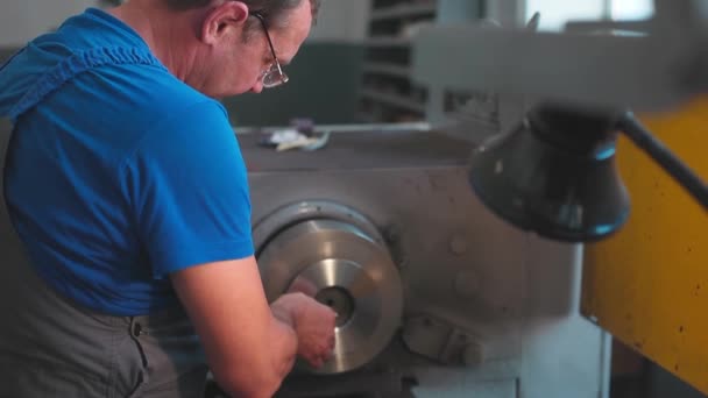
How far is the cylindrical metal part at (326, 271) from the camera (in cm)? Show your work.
Edges: (330, 219), (330, 374)
Physical span ≈ 24.9 cm
Apparent span = 374 − 219 = 155 px
Focal length ≈ 760 px
Distance from the camera = focal length × physical span ÷ apparent span = 760 × 24.9 ÷ 155 = 122.1 cm
